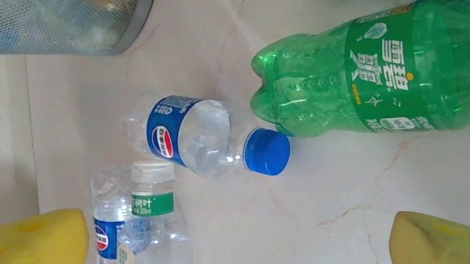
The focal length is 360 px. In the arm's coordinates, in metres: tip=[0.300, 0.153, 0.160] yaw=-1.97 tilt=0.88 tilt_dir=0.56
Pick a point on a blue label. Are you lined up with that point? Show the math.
Blue label: pixel (167, 115)
Where the gripper would land, going straight down: (425, 160)
Error right in the image ≈ -0.169 m
Error up in the image ≈ 0.020 m
Image right, in the arm's axes = (cos(yaw), sin(yaw)) = (cos(-1.97), sin(-1.97)) = (-0.389, -0.921)
Image up, in the arm's axes = (-sin(yaw), cos(yaw)) = (0.921, -0.389)
Move = error right * image right + error up * image up = -0.169 * (-0.389, -0.921) + 0.020 * (0.921, -0.389) = (0.084, 0.148) m
Goal = tip + move = (0.300, 0.153) + (0.084, 0.148) = (0.384, 0.301) m
Distance to move = sqrt(0.084^2 + 0.148^2) = 0.170 m
Lined up (within 0.02 m)? 0.170 >= 0.02, so no
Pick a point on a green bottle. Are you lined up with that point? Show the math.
Green bottle: pixel (430, 63)
Where the gripper would land, going straight down: (425, 160)
Error right in the image ≈ 0.020 m
Error up in the image ≈ 0.048 m
Image right, in the arm's axes = (cos(yaw), sin(yaw)) = (cos(-1.97), sin(-1.97)) = (-0.389, -0.921)
Image up, in the arm's axes = (-sin(yaw), cos(yaw)) = (0.921, -0.389)
Move = error right * image right + error up * image up = 0.020 * (-0.389, -0.921) + 0.048 * (0.921, -0.389) = (0.036, -0.037) m
Goal = tip + move = (0.300, 0.153) + (0.036, -0.037) = (0.336, 0.116) m
Distance to move = sqrt(0.036^2 + (-0.037)^2) = 0.052 m
Lined up (within 0.02 m)? 0.052 >= 0.02, so no
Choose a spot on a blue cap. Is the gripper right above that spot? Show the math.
Blue cap: pixel (267, 147)
Where the gripper would land, going straight down: (425, 160)
Error right in the image ≈ -0.084 m
Error up in the image ≈ 0.001 m
Image right, in the arm's axes = (cos(yaw), sin(yaw)) = (cos(-1.97), sin(-1.97)) = (-0.389, -0.921)
Image up, in the arm's axes = (-sin(yaw), cos(yaw)) = (0.921, -0.389)
Move = error right * image right + error up * image up = -0.084 * (-0.389, -0.921) + 0.001 * (0.921, -0.389) = (0.034, 0.077) m
Goal = tip + move = (0.300, 0.153) + (0.034, 0.077) = (0.334, 0.230) m
Distance to move = sqrt(0.034^2 + 0.077^2) = 0.084 m
Lined up (within 0.02 m)? 0.084 >= 0.02, so no
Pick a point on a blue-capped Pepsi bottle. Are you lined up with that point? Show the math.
Blue-capped Pepsi bottle: pixel (208, 136)
Where the gripper would land, going straight down: (425, 160)
Error right in the image ≈ -0.130 m
Error up in the image ≈ 0.006 m
Image right, in the arm's axes = (cos(yaw), sin(yaw)) = (cos(-1.97), sin(-1.97)) = (-0.389, -0.921)
Image up, in the arm's axes = (-sin(yaw), cos(yaw)) = (0.921, -0.389)
Move = error right * image right + error up * image up = -0.130 * (-0.389, -0.921) + 0.006 * (0.921, -0.389) = (0.056, 0.117) m
Goal = tip + move = (0.300, 0.153) + (0.056, 0.117) = (0.356, 0.270) m
Distance to move = sqrt(0.056^2 + 0.117^2) = 0.130 m
Lined up (within 0.02 m)? 0.130 >= 0.02, so no
